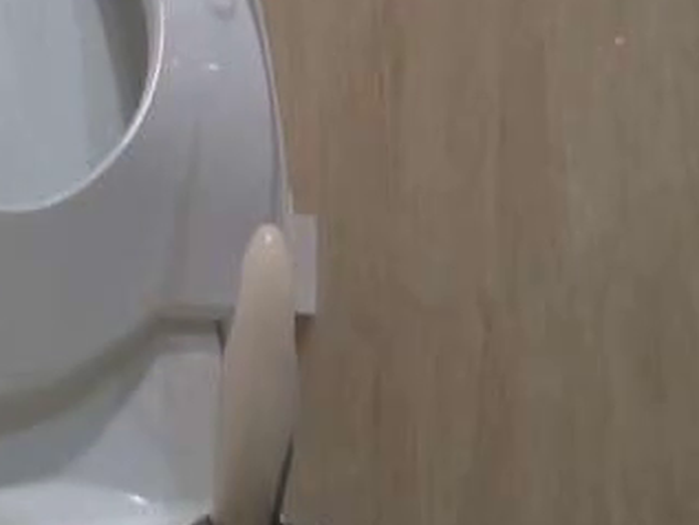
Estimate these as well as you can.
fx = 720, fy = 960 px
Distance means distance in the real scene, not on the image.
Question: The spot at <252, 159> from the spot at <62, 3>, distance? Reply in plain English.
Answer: The Euclidean distance from the spot at <252, 159> to the spot at <62, 3> measures 15.2 cm.

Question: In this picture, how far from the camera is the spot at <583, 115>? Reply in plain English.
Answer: Looking through the camera, the spot at <583, 115> is about 70.3 cm away.

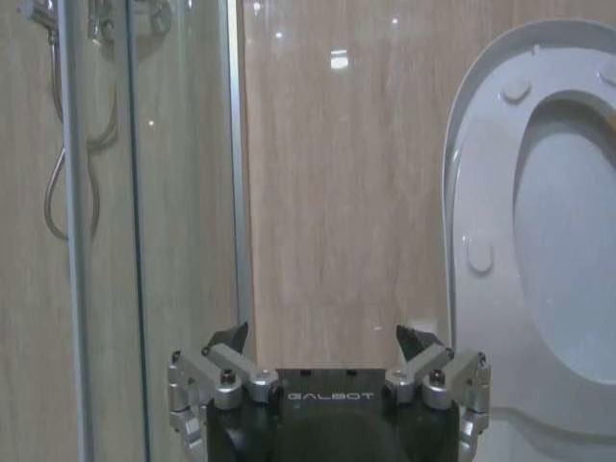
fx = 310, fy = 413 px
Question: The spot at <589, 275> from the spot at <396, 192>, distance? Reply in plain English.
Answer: The Euclidean distance from the spot at <589, 275> to the spot at <396, 192> measures 39.0 cm.

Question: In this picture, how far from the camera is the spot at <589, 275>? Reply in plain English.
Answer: Looking through the camera, the spot at <589, 275> is about 45.6 cm away.

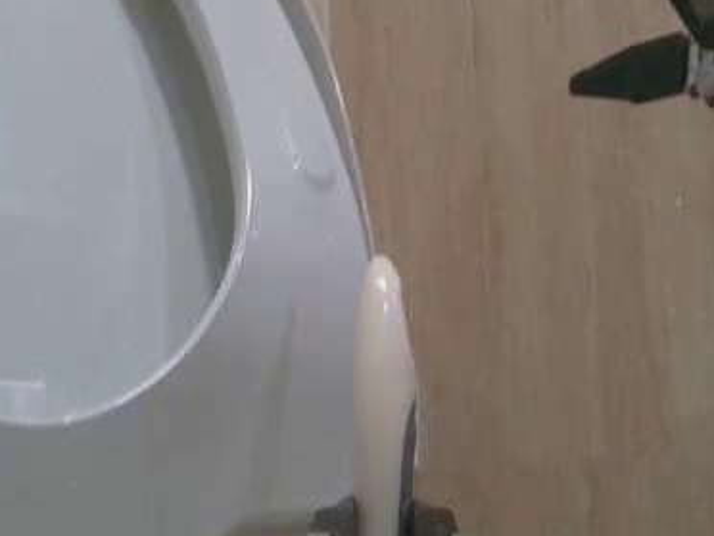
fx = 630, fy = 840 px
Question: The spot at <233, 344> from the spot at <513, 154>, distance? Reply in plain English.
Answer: The Euclidean distance from the spot at <233, 344> to the spot at <513, 154> measures 51.2 cm.

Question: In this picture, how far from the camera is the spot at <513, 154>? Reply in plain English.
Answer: Looking through the camera, the spot at <513, 154> is about 72.6 cm away.

